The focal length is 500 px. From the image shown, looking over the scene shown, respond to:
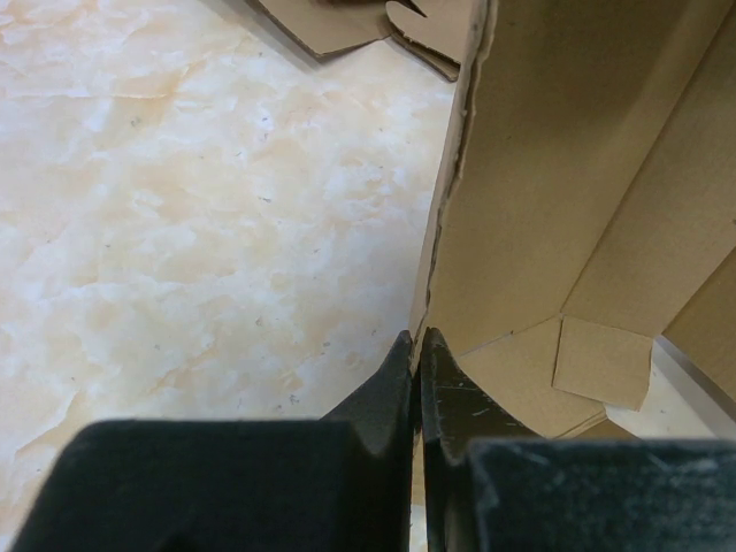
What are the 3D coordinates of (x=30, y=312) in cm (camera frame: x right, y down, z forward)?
(-14.0, 1.5, 22.1)

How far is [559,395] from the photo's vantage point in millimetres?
220

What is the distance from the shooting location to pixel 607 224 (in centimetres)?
18.6

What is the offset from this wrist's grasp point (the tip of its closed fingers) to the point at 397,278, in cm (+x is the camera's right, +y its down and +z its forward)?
(-0.1, -1.8, 10.0)

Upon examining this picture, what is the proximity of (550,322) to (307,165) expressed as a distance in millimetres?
153

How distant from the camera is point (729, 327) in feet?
0.62

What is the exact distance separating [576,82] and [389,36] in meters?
0.24

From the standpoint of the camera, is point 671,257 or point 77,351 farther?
point 77,351

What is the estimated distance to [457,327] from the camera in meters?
0.20

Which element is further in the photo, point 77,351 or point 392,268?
point 392,268

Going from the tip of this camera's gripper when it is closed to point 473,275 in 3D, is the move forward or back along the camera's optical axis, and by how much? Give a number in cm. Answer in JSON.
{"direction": "forward", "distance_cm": 2.2}

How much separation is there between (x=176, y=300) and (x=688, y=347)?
23.2cm

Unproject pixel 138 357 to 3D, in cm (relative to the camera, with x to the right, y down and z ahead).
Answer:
(-9.5, 3.4, 21.7)

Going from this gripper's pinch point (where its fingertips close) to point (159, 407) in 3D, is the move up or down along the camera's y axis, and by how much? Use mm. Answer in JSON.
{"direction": "down", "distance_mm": 33}

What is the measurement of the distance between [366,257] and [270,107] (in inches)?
4.38

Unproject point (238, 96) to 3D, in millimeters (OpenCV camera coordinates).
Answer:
(-74, -104, 295)

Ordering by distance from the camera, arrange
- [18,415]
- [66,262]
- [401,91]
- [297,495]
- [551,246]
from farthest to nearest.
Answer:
[401,91] > [66,262] > [18,415] > [551,246] > [297,495]

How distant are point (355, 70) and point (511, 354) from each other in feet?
0.67

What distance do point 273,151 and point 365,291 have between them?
9.7cm

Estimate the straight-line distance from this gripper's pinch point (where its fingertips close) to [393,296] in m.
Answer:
0.10

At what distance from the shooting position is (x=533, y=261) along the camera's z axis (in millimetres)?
182

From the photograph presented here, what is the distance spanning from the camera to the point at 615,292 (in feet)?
0.68

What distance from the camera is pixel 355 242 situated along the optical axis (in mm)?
256

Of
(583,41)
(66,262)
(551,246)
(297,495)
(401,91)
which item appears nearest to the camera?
(297,495)

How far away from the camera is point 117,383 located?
0.21 m

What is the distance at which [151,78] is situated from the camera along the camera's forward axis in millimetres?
293
